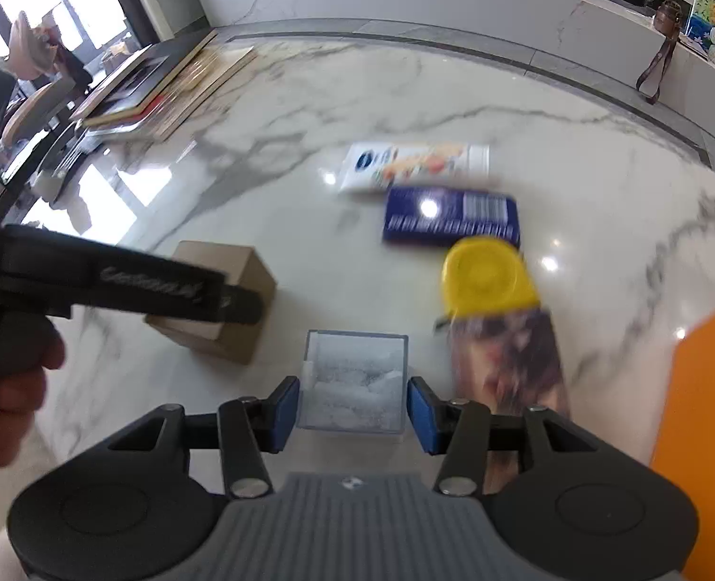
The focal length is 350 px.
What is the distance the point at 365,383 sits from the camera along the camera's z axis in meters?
0.132

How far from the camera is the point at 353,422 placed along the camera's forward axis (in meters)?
0.126

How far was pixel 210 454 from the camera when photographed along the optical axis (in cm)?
18.7

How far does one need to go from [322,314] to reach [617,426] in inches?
7.80

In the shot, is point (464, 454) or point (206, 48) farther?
point (206, 48)

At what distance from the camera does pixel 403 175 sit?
239mm

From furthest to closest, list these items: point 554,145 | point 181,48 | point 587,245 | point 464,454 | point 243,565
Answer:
point 181,48 > point 554,145 > point 587,245 > point 464,454 > point 243,565

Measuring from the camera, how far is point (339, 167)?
28.0 cm

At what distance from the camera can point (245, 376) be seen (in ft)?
0.683

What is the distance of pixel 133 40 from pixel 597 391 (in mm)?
3138

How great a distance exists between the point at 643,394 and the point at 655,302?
7.0 cm

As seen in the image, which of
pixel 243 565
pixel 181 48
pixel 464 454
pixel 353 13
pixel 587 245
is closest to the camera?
pixel 243 565

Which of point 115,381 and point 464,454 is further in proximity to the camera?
point 115,381

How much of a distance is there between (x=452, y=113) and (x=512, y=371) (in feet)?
0.817

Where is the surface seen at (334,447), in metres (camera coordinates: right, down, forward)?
(-0.012, 0.086, 0.182)

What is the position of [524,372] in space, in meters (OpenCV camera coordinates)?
(0.084, 0.041, 0.162)

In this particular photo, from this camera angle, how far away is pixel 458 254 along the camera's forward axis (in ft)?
0.662

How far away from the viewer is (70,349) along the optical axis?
241 mm

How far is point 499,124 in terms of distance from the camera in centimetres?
28.4

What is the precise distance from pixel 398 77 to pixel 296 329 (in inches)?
11.71

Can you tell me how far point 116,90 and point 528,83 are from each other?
21.64 inches

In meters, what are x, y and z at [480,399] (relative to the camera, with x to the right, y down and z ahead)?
(0.060, 0.053, 0.160)

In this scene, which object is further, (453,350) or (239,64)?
(239,64)
